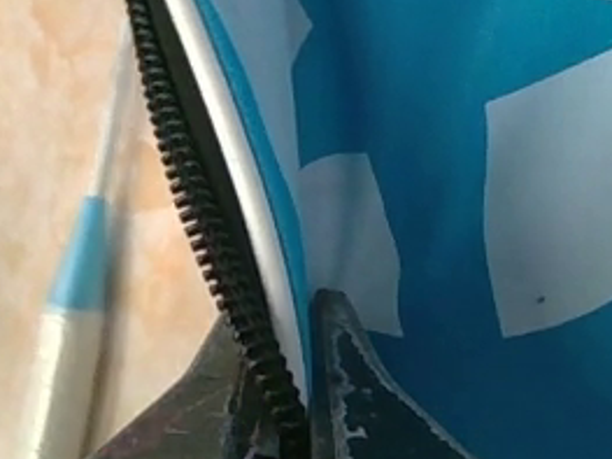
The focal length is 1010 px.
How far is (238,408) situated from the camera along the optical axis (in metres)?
0.100

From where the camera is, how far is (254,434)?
9.9 cm

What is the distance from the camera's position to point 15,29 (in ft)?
1.631

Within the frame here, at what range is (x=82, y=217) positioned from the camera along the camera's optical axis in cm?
41.6

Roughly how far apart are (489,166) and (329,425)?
0.106 meters

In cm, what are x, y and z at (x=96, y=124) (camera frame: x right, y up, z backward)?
(-9.1, 4.6, -43.8)

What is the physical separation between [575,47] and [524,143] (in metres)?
0.021

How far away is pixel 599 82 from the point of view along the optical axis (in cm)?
19.2

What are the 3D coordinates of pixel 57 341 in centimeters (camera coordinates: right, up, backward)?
(-10.0, -4.4, -40.7)

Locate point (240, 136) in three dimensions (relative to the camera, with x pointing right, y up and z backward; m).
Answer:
(-0.007, 0.010, -0.112)

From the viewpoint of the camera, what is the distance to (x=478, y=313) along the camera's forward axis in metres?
0.191

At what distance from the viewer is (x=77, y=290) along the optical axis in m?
0.404

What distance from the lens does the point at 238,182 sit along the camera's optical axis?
0.369 feet

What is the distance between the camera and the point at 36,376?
0.419m
